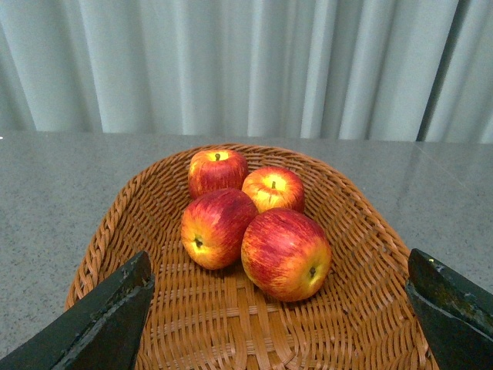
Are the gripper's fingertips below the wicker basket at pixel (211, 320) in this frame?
No.
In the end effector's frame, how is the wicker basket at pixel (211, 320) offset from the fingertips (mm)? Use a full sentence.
Measured from the fingertips in the gripper's frame, the wicker basket at pixel (211, 320) lies 36 mm left, 141 mm down and 81 mm forward.
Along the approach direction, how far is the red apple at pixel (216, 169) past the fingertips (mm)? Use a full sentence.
In the gripper's forward direction, the gap from the tips to the red apple at pixel (216, 169) measures 213 mm.
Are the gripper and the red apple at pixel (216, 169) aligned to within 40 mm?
No
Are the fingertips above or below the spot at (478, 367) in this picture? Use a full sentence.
In the picture, the fingertips are above the spot at (478, 367).
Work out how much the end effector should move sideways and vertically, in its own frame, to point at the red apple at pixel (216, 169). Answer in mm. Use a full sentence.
To line the gripper up with the red apple at pixel (216, 169) in its own frame, it should move 39 mm left and 74 mm down.
